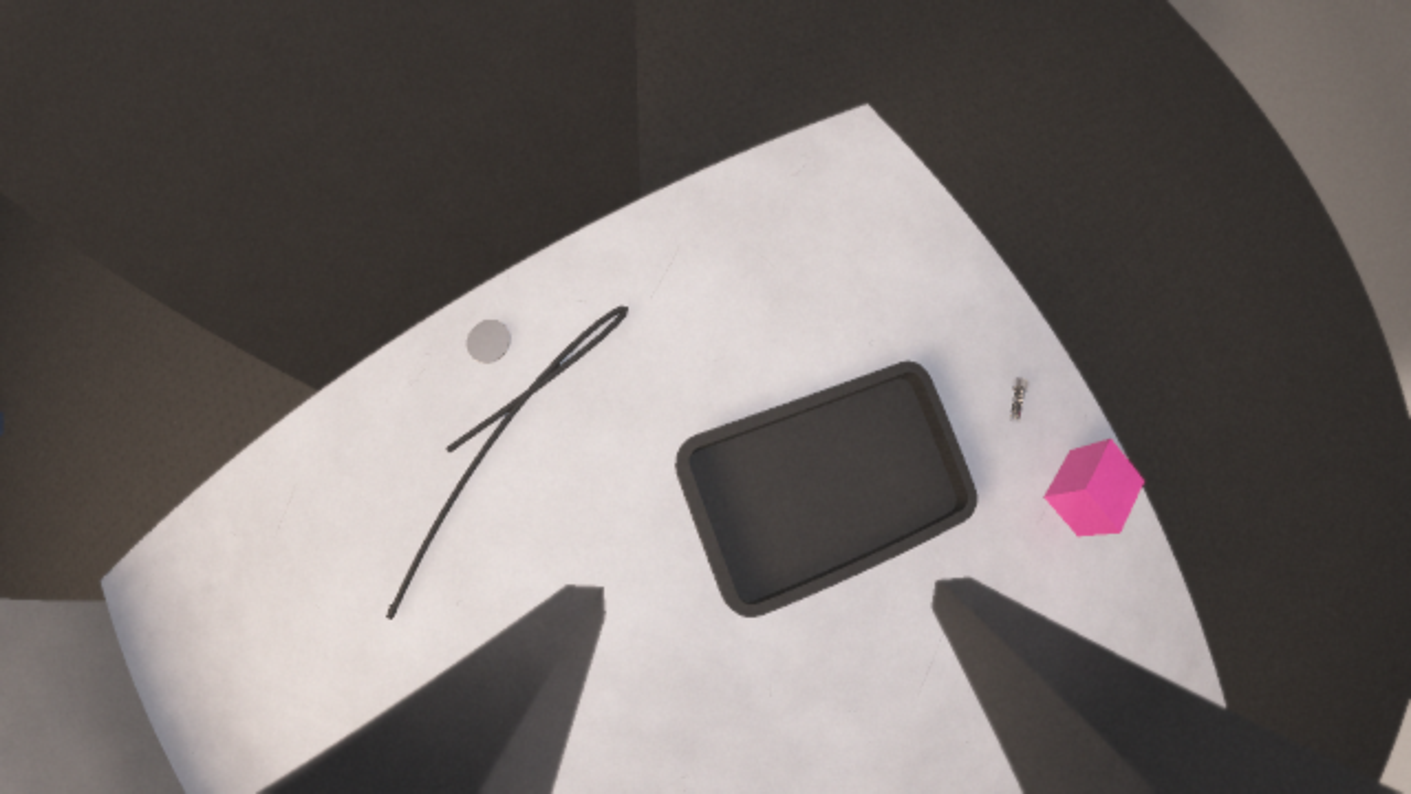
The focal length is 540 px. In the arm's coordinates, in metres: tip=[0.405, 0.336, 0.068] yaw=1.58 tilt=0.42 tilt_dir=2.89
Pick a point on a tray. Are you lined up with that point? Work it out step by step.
Tray: at (823, 486)
Going straight down, the gripper lands at: (715, 570)
Gap right in the image ~ 0.050 m
Gap up in the image ~ 0.037 m
Image right, in the arm's axes = (cos(yaw), sin(yaw)) = (cos(1.58), sin(1.58)) = (-0.009, 1.000)
Image up, in the arm's axes = (-sin(yaw), cos(yaw)) = (-1.000, -0.009)
Move = gap right * image right + gap up * image up = 0.050 * (-0.009, 1.000) + 0.037 * (-1.000, -0.009) = (-0.037, 0.050) m
Target = tip + move = (0.405, 0.336) + (-0.037, 0.050) = (0.368, 0.386) m
Distance to move = sqrt((-0.037)**2 + 0.050**2) = 0.062 m
Lined up (within 0.02 m)? 0.062 >= 0.02, so no
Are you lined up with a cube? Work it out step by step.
Cube: at (1094, 488)
Going straight down, the gripper lands at: (715, 570)
Gap right in the image ~ 0.186 m
Gap up in the image ~ 0.027 m
Image right, in the arm's axes = (cos(yaw), sin(yaw)) = (cos(1.58), sin(1.58)) = (-0.009, 1.000)
Image up, in the arm's axes = (-sin(yaw), cos(yaw)) = (-1.000, -0.009)
Move = gap right * image right + gap up * image up = 0.186 * (-0.009, 1.000) + 0.027 * (-1.000, -0.009) = (-0.029, 0.186) m
Target = tip + move = (0.405, 0.336) + (-0.029, 0.186) = (0.376, 0.522) m
Distance to move = sqrt((-0.029)**2 + 0.186**2) = 0.188 m
Lined up (within 0.02 m)? 0.188 >= 0.02, so no
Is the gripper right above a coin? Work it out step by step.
Coin: at (488, 340)
Going straight down, the gripper lands at: (715, 570)
Gap right in the image ~ -0.109 m
Gap up in the image ~ 0.103 m
Image right, in the arm's axes = (cos(yaw), sin(yaw)) = (cos(1.58), sin(1.58)) = (-0.009, 1.000)
Image up, in the arm's axes = (-sin(yaw), cos(yaw)) = (-1.000, -0.009)
Move = gap right * image right + gap up * image up = -0.109 * (-0.009, 1.000) + 0.103 * (-1.000, -0.009) = (-0.102, -0.110) m
Target = tip + move = (0.405, 0.336) + (-0.102, -0.110) = (0.303, 0.226) m
Distance to move = sqrt((-0.102)**2 + (-0.110)**2) = 0.150 m
Lined up (within 0.02 m)? 0.150 >= 0.02, so no
